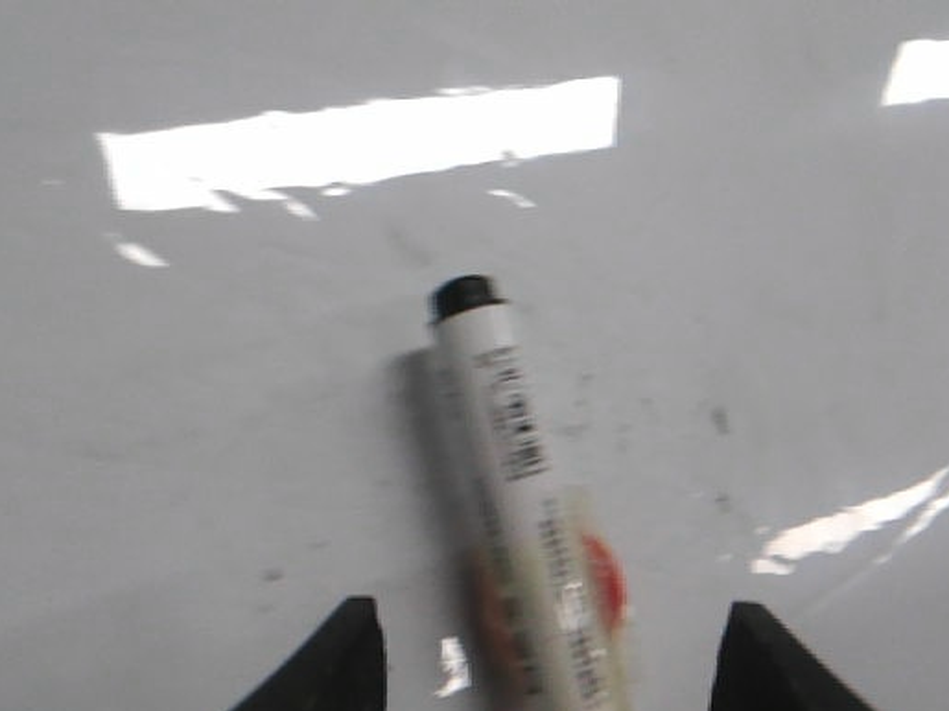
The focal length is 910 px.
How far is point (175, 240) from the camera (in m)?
0.181
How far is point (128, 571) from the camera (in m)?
0.168
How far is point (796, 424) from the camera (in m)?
0.229
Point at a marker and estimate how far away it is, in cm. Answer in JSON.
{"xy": [522, 516], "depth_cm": 17.1}
